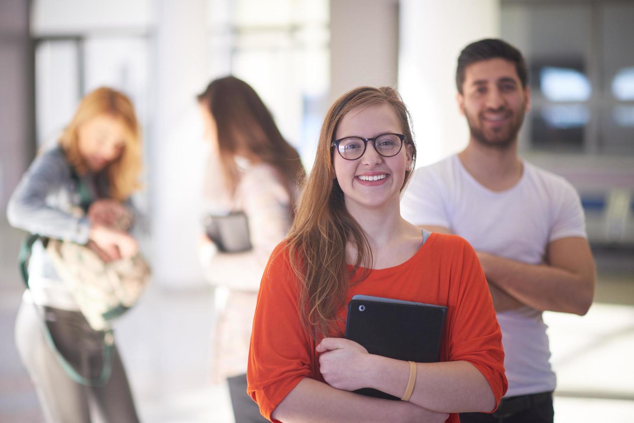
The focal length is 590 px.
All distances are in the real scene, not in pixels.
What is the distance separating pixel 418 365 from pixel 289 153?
4.11ft

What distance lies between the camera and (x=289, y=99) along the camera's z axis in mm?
10922

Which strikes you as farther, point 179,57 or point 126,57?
point 126,57

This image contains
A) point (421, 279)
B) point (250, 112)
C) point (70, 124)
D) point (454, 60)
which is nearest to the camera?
point (421, 279)

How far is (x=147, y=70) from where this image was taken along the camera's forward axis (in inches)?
408

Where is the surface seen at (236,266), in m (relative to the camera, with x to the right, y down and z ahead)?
(-0.29, 0.20, 2.17)

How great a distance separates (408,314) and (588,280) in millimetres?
843

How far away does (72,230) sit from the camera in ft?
8.40

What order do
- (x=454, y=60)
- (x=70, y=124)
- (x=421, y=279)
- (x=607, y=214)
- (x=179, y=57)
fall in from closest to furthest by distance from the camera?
1. (x=421, y=279)
2. (x=70, y=124)
3. (x=454, y=60)
4. (x=179, y=57)
5. (x=607, y=214)

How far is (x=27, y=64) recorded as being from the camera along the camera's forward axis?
1018 cm

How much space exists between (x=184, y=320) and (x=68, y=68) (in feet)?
20.1

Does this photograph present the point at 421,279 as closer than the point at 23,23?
Yes

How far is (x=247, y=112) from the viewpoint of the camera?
2270 mm

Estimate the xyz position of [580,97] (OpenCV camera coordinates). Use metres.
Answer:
(5.09, -2.21, 11.42)

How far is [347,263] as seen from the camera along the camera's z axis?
136cm

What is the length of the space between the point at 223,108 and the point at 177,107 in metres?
5.54

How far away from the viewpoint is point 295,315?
51.4 inches

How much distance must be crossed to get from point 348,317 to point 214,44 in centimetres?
925

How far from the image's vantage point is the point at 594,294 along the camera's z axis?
1875mm

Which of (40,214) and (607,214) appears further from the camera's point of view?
(607,214)

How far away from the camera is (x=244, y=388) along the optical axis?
198 centimetres

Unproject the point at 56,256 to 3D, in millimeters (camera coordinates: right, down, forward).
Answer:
(-1115, 193, 2533)

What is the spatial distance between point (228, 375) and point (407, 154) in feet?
3.71
